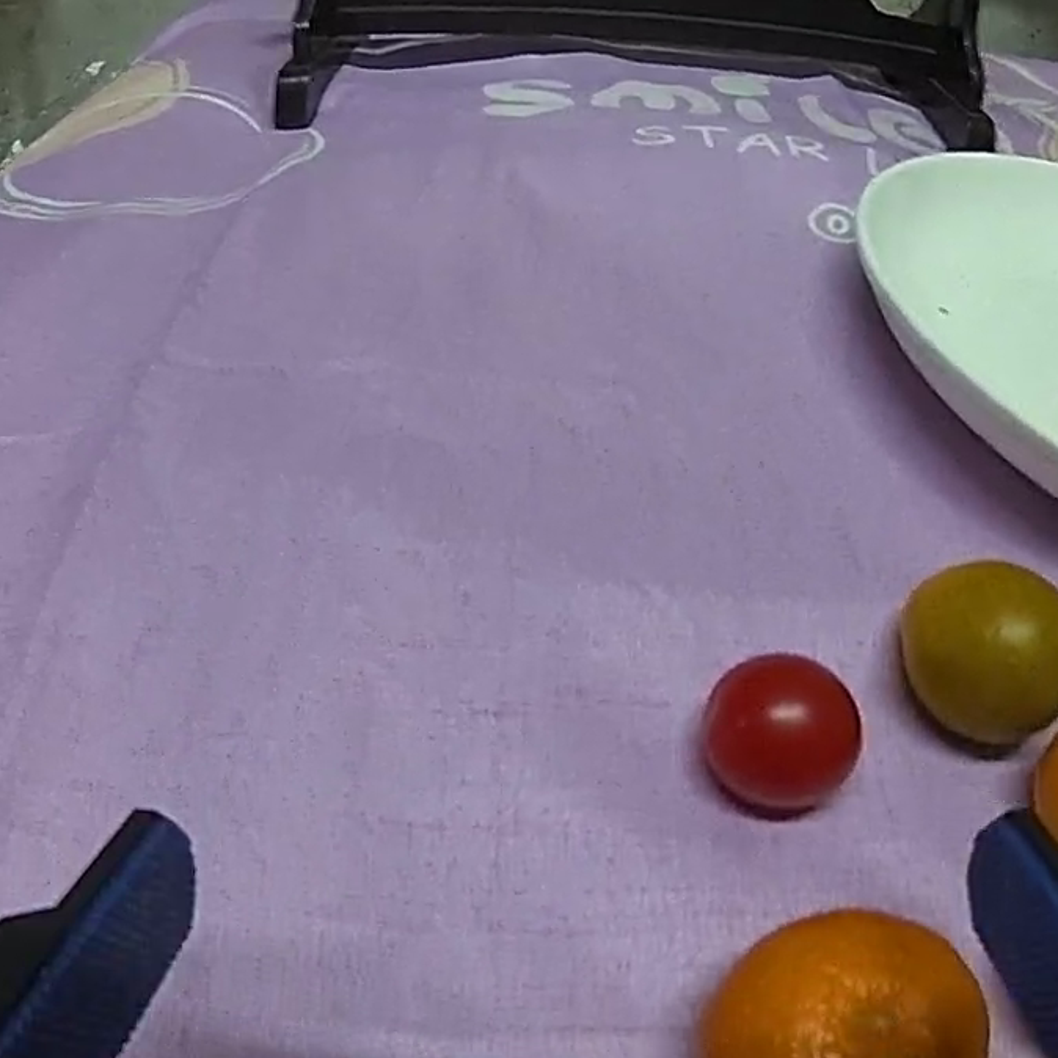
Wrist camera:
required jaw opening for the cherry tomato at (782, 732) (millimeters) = 30
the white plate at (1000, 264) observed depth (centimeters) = 34
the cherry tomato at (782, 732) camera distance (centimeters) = 17
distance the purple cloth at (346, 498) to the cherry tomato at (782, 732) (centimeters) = 12
